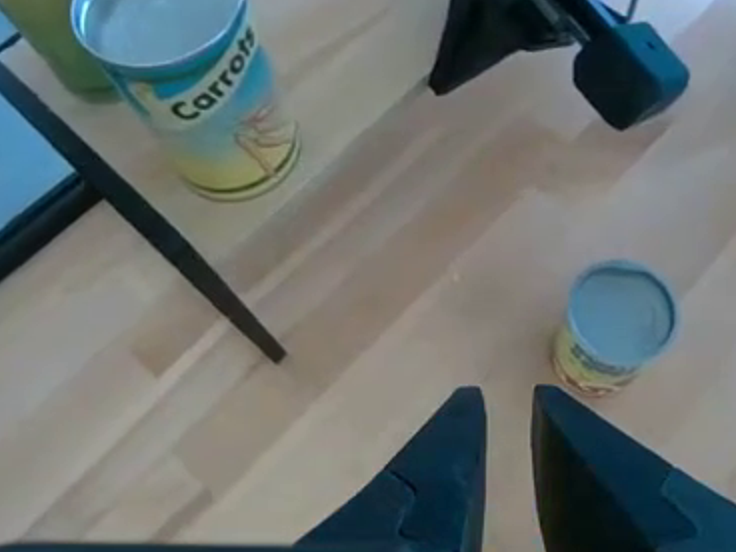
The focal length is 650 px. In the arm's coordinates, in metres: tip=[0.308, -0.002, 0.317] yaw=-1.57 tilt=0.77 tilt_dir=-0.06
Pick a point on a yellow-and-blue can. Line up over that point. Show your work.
Yellow-and-blue can: pixel (163, 27)
Where the gripper would land: (429, 546)
Gap right in the image ≈ -0.116 m
Gap up in the image ≈ 0.175 m
Image right, in the arm's axes = (cos(yaw), sin(yaw)) = (cos(-1.57), sin(-1.57)) = (0.001, -1.000)
Image up, in the arm's axes = (-sin(yaw), cos(yaw)) = (1.000, 0.001)
Move = gap right · image right + gap up · image up = -0.116 · (0.001, -1.000) + 0.175 · (1.000, 0.001) = (0.175, 0.116) m
Goal = tip + move = (0.308, -0.002) + (0.175, 0.116) = (0.483, 0.114) m
Length of the move = √(0.175² + 0.116²) = 0.210 m
Already lined up (within 0.02 m)? 0.210 ≥ 0.02, so no
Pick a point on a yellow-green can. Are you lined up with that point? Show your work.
Yellow-green can: pixel (617, 335)
Where the gripper would land: (429, 546)
Gap right in the image ≈ 0.103 m
Gap up in the image ≈ 0.109 m
Image right, in the arm's axes = (cos(yaw), sin(yaw)) = (cos(-1.57), sin(-1.57)) = (0.001, -1.000)
Image up, in the arm's axes = (-sin(yaw), cos(yaw)) = (1.000, 0.001)
Move = gap right · image right + gap up · image up = 0.103 · (0.001, -1.000) + 0.109 · (1.000, 0.001) = (0.109, -0.103) m
Goal = tip + move = (0.308, -0.002) + (0.109, -0.103) = (0.417, -0.105) m
Length of the move = √(0.109² + (-0.103)²) = 0.150 m
Lined up (within 0.02 m)? 0.150 ≥ 0.02, so no
